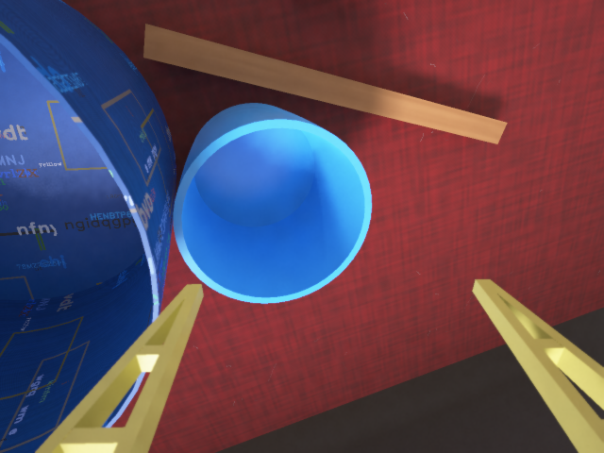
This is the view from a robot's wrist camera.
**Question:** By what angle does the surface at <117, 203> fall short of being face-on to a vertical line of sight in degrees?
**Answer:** ~0°

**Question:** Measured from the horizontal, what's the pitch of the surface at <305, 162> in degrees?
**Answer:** ~0°

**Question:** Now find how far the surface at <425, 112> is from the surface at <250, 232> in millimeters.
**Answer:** ~143 millimeters

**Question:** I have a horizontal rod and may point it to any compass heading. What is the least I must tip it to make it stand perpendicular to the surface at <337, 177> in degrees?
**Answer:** ~2°

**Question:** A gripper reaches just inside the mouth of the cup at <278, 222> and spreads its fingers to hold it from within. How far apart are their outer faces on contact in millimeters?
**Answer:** ~89 millimeters

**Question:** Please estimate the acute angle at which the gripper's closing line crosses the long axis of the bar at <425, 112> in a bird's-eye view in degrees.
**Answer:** ~15°

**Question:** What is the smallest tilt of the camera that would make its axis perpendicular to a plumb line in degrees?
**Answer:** ~60°

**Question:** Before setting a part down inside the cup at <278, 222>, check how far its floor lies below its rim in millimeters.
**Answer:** ~80 millimeters

